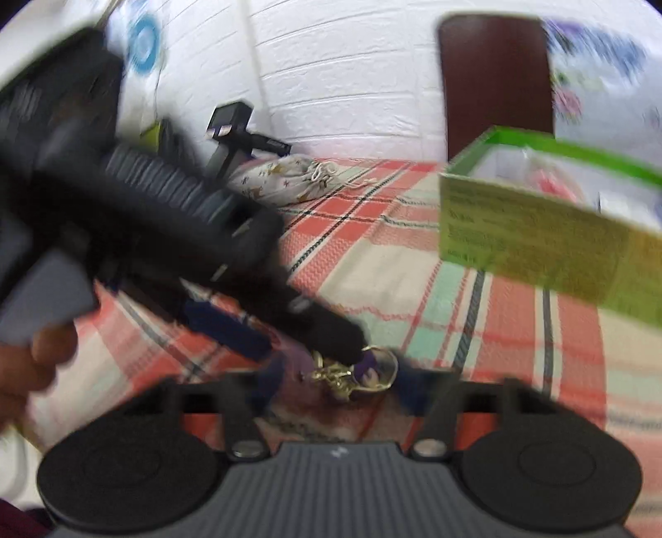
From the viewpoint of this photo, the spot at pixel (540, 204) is 14.3 cm away.
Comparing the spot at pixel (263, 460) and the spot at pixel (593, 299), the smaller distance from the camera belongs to the spot at pixel (263, 460).
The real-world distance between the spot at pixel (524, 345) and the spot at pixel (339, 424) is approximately 10.4 cm.
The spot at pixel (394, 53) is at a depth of 37.0 cm.
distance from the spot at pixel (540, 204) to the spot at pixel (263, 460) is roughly 17.7 cm
